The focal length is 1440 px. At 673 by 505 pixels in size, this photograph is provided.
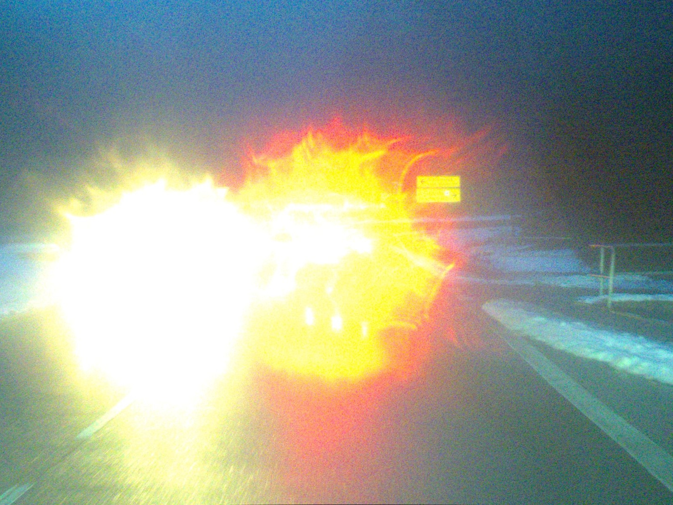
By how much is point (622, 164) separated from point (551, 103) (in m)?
2.61

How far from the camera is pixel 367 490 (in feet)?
27.9

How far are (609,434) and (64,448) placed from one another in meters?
4.04

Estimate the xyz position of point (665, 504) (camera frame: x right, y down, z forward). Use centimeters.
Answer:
(183, 139, 802)

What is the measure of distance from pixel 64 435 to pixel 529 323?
1087cm

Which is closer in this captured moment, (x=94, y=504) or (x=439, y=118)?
(x=94, y=504)

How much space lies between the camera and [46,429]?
36.7 ft

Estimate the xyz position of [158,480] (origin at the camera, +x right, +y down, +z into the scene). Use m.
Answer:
(-1.07, 1.36, 8.69)

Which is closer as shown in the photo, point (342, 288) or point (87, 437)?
point (87, 437)

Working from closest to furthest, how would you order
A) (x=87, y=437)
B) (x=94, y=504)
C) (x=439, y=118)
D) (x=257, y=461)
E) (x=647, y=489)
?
(x=94, y=504), (x=647, y=489), (x=257, y=461), (x=87, y=437), (x=439, y=118)

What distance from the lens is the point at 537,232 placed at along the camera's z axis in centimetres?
5521

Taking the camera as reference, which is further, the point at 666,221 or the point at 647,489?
the point at 666,221

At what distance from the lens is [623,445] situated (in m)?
10.3

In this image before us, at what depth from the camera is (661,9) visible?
78.9 feet

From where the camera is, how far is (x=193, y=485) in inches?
340

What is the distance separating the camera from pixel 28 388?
14240mm

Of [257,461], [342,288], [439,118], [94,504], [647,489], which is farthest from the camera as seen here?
[439,118]

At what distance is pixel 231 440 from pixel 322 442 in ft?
2.64

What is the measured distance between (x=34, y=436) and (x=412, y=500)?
383 centimetres

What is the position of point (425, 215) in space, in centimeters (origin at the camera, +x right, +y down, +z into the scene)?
(454, -185, 7293)

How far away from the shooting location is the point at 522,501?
26.6 ft

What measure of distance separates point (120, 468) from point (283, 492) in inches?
51.8

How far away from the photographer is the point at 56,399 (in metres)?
13.2
